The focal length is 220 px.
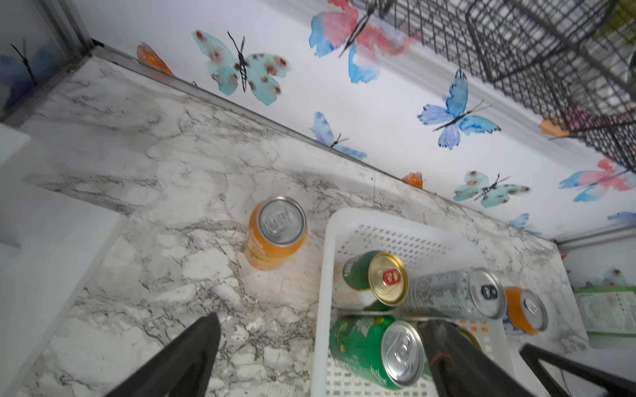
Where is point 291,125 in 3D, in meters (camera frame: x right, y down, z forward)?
(-0.057, -0.140, 0.436)

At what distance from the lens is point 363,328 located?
9.83 inches

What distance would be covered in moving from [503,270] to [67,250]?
2.405 feet

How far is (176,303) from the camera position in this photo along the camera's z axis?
0.885 feet

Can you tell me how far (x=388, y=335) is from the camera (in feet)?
0.74

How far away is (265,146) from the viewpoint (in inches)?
15.75

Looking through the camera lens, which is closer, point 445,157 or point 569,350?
point 445,157

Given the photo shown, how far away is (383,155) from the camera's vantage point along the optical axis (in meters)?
0.46

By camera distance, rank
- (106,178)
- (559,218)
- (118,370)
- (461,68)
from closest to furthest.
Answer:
(118,370) → (106,178) → (461,68) → (559,218)

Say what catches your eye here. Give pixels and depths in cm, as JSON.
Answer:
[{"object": "bright green can", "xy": [374, 350], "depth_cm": 22.3}, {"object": "white basket", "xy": [326, 275], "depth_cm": 24.1}, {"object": "orange can", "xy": [277, 233], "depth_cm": 23.0}]

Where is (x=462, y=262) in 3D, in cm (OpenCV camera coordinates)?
(21.3, 8.5, 33.5)

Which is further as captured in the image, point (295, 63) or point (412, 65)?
point (295, 63)

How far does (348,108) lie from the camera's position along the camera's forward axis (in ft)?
1.29

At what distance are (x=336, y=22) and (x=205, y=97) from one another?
0.820ft

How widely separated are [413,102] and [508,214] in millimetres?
400

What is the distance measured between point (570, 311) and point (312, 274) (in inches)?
25.16

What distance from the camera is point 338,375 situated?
0.30 m

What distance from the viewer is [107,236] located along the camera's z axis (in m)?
0.26
